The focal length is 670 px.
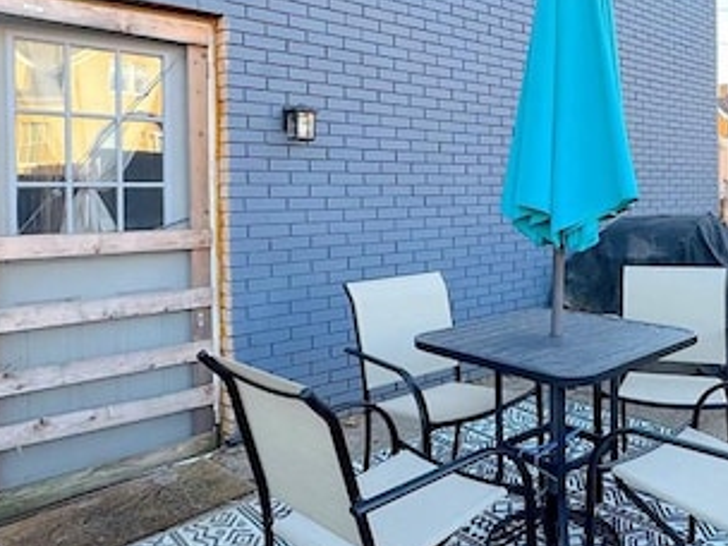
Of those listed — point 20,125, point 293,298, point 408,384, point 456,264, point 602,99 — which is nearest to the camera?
point 602,99

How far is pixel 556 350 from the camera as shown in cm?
245

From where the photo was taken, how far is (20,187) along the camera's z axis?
11.2 feet

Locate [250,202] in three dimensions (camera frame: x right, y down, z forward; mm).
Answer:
(-581, -408, 3886)

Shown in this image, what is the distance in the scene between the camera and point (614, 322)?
2.90 metres

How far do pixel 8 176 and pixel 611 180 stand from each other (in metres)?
2.67

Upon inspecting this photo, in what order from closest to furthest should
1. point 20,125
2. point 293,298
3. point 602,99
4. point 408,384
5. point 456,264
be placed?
point 602,99 → point 408,384 → point 20,125 → point 293,298 → point 456,264

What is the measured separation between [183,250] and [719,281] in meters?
2.76

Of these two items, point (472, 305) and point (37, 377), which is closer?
point (37, 377)

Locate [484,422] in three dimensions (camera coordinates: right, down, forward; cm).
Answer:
(75, 89, 406)

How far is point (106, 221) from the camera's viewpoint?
364 cm

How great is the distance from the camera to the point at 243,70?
377cm

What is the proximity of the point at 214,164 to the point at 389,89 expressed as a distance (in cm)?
123

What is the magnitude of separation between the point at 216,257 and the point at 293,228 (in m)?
0.45

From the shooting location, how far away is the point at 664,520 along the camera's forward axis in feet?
8.72

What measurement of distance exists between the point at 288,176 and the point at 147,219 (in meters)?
0.75

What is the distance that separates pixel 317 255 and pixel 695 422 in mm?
2321

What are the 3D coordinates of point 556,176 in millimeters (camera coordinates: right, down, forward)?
(709, -357, 2343)

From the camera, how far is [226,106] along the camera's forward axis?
3.75m

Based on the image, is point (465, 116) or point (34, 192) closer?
point (34, 192)

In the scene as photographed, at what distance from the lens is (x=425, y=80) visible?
4.51 meters

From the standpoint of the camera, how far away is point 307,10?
3.96 metres
